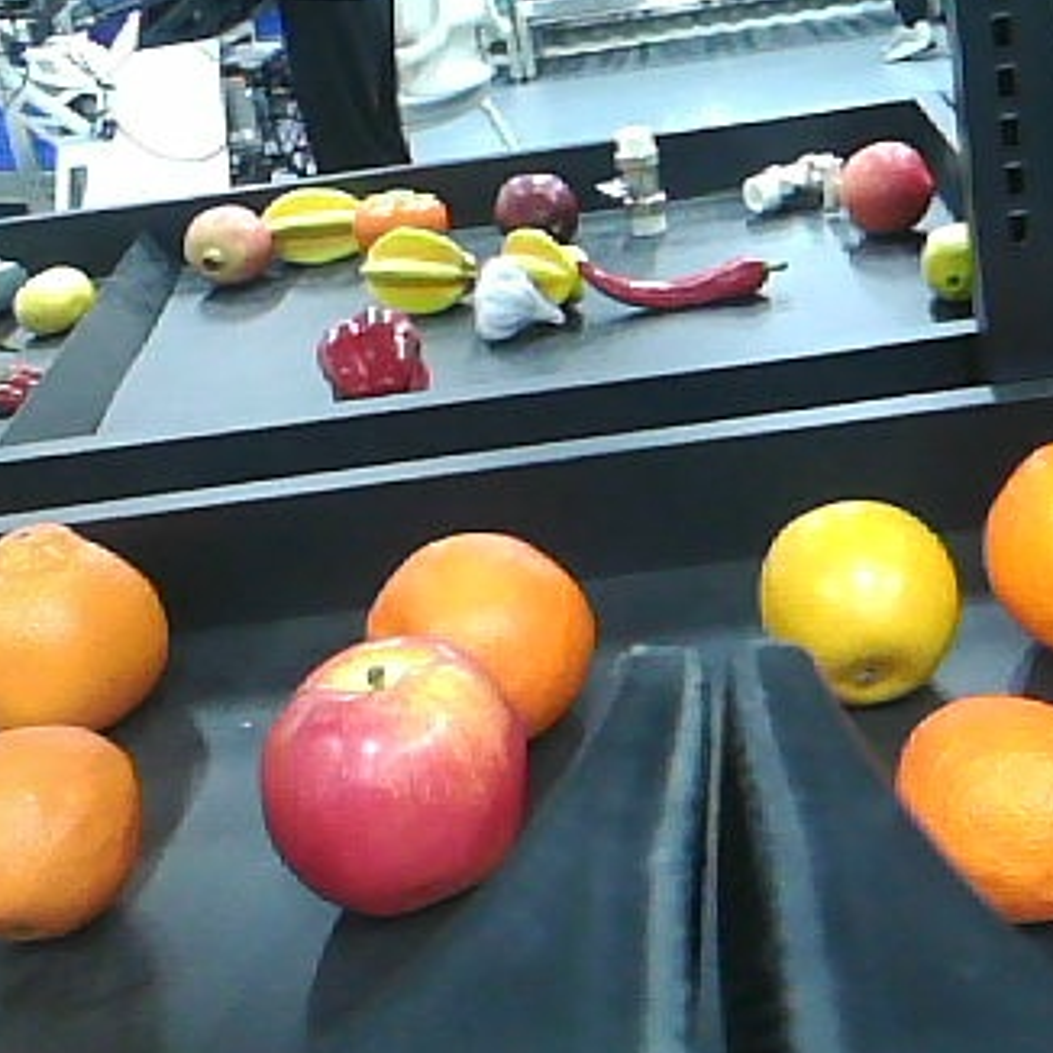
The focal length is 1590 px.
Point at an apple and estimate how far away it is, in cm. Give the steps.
Location: (398, 754)
Endpoints: (394, 637), (394, 912)
Apparent size = 912 − 637 = 275 px
Real size ≈ 9.9 cm
Distance = focal length × real size / apparent size = 1590 × 9.9 / 275 = 57.2 cm
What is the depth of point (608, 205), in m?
1.595
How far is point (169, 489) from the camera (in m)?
0.925
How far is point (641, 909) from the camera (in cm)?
8.1
